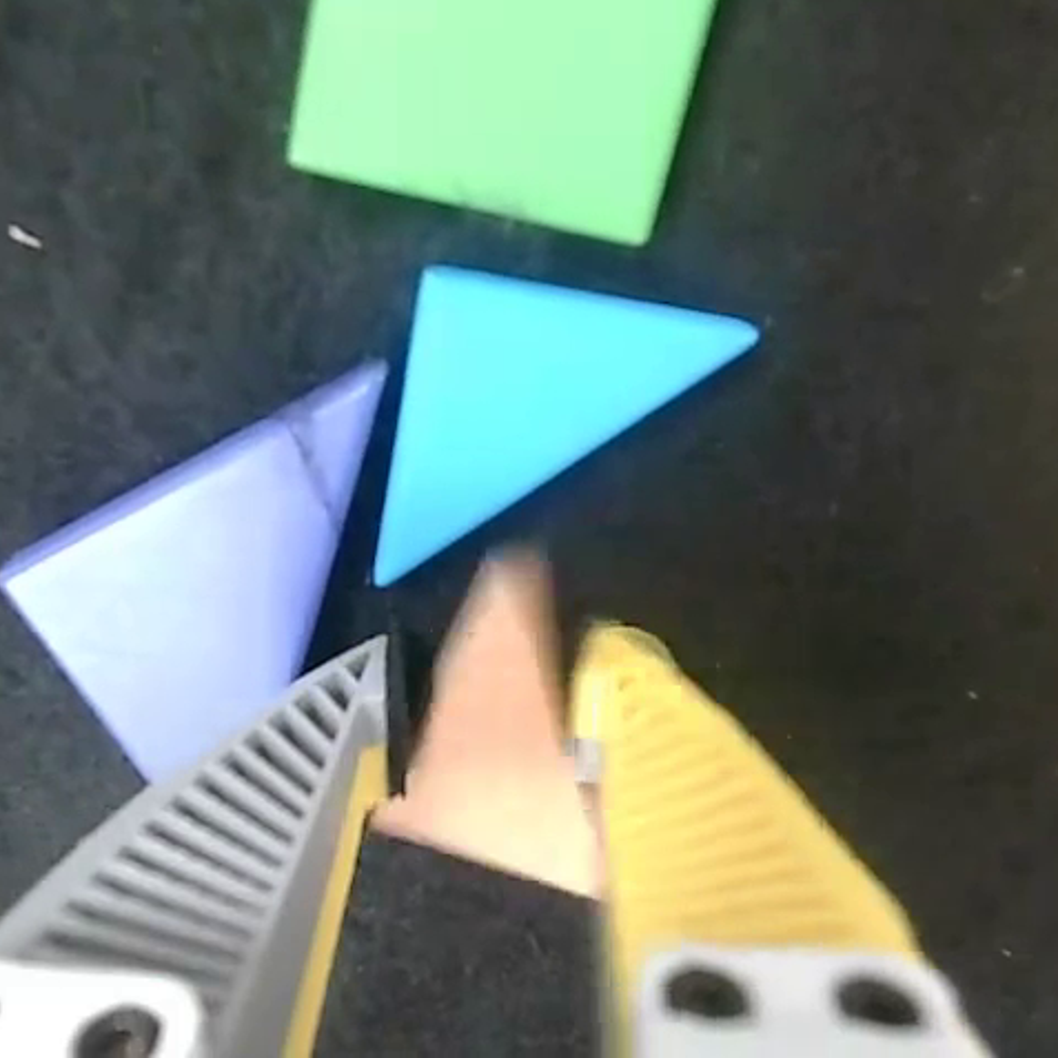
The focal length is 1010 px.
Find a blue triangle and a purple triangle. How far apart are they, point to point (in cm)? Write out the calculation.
Blue triangle: at (529, 371), depth ≈ 9.9 cm
Purple triangle: at (174, 602), depth ≈ 10.6 cm
Difference across the image ≈ 4.3 cm
Depth difference = 10.6 − 9.9 = 0.7 cm
Distance = √(difference across the image² + depth difference²) = √(4.3² + 0.7²) = 4.4 cm
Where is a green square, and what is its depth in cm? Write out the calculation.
Location: (520, 105)
Edges: (305, 57), (679, 120)
Size in the image = √((679 − 305)² + (120 − 57)²) = 379 px
Real size ≈ 3.4 cm
Depth = focal length × real size / size in the image = 1010 × 3.4 / 379 = 9.1 cm
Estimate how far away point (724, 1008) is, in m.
0.075
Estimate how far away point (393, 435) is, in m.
0.108
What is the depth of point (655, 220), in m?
0.103
